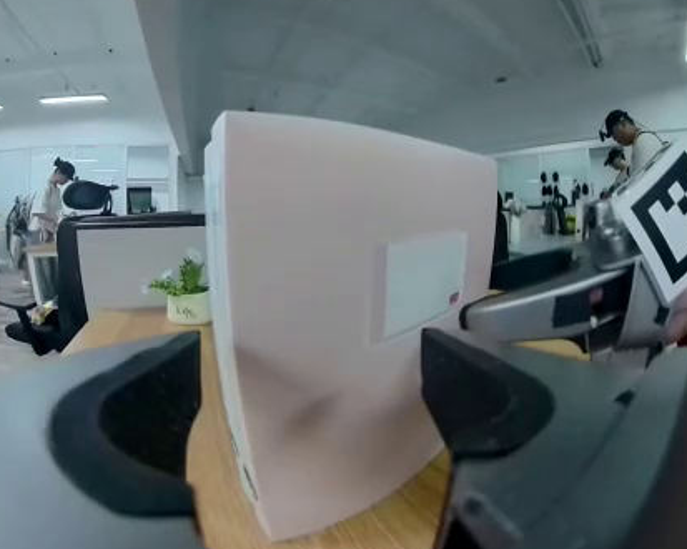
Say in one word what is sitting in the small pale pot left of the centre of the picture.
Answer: Plant
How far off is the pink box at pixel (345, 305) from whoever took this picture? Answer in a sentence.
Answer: It's 131 mm away.
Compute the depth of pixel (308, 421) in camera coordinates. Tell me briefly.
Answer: Estimated at 141 mm.
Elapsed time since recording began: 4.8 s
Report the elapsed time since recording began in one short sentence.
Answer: The elapsed time since recording began is 4.8 s.
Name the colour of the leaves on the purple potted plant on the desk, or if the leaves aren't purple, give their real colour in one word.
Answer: Green
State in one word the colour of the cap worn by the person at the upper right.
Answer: Black
